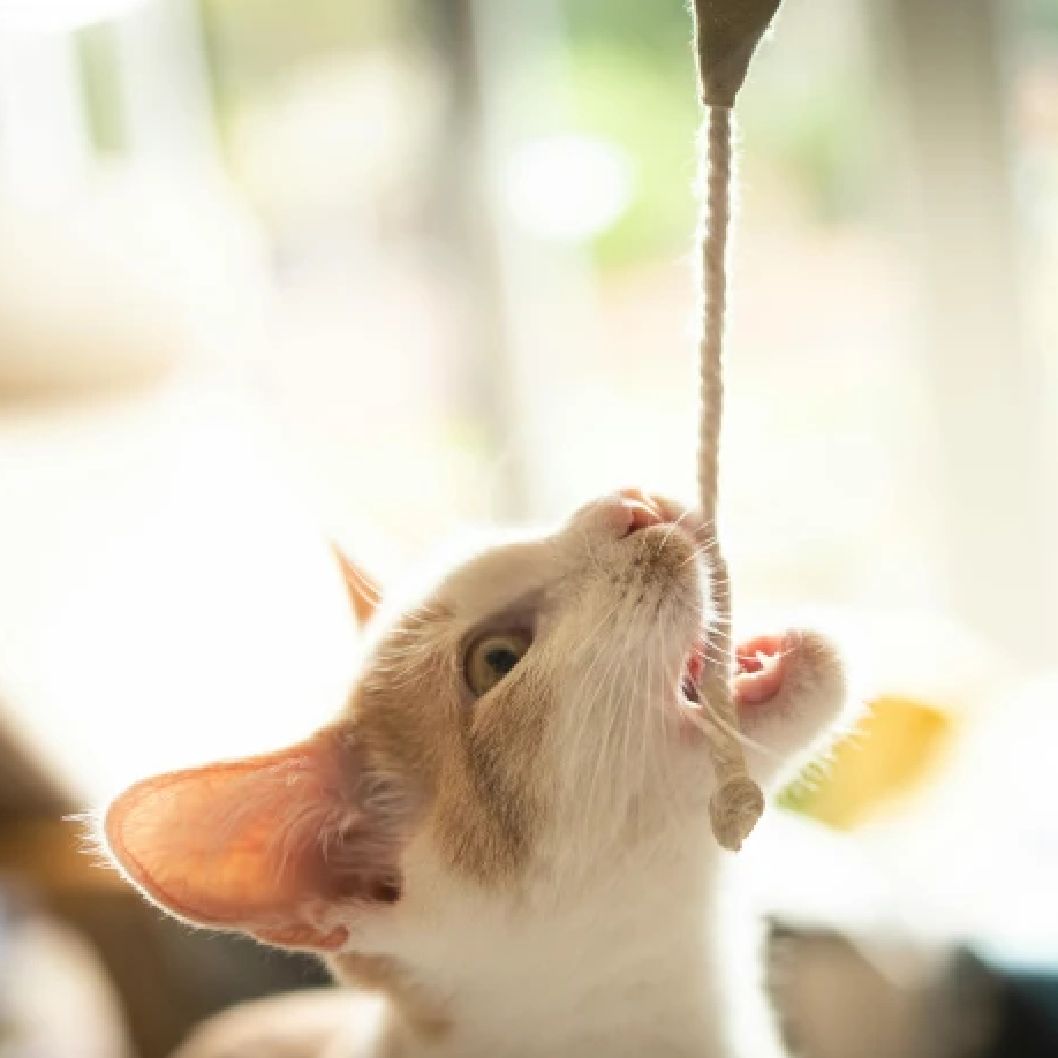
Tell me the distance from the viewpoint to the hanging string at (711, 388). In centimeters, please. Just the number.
36.6
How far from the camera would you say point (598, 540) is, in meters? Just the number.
0.459
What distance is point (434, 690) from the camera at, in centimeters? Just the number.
49.9
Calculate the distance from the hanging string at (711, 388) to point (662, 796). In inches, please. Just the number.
4.2
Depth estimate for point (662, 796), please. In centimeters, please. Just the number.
43.3
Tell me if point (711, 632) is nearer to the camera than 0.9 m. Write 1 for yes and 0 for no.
1
